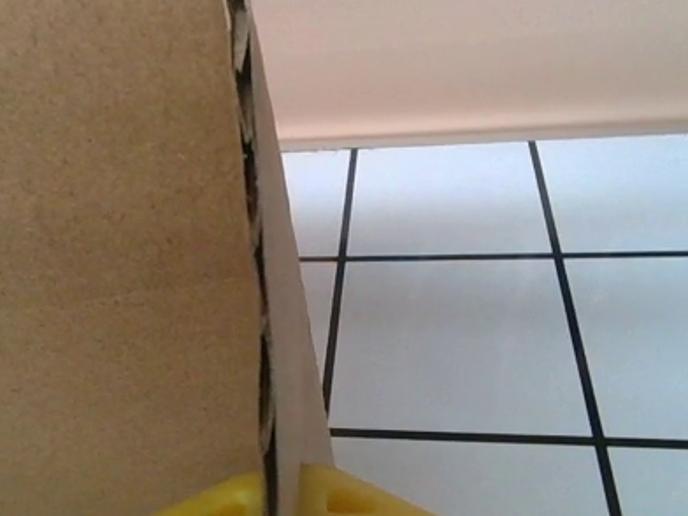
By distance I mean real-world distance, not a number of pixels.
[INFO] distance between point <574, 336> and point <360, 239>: 11.2 centimetres.
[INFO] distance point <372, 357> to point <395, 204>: 10.5 centimetres.
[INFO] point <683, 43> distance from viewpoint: 40.3 centimetres.
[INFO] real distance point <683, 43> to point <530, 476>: 27.7 centimetres.
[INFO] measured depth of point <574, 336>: 29.4 centimetres.
